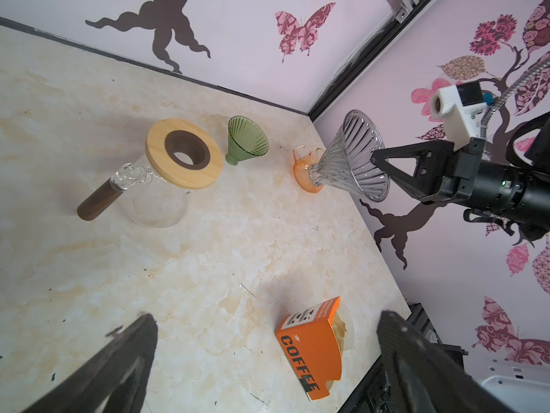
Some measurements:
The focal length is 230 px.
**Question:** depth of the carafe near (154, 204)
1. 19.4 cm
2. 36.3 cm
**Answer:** 2

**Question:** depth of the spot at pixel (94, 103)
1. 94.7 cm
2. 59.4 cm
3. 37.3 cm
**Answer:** 3

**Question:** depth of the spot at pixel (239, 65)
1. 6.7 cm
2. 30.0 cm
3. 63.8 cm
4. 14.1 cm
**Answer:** 3

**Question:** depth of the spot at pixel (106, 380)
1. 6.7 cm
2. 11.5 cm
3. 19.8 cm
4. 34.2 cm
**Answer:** 1

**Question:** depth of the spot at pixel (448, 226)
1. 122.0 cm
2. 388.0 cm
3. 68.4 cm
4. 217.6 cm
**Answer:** 3

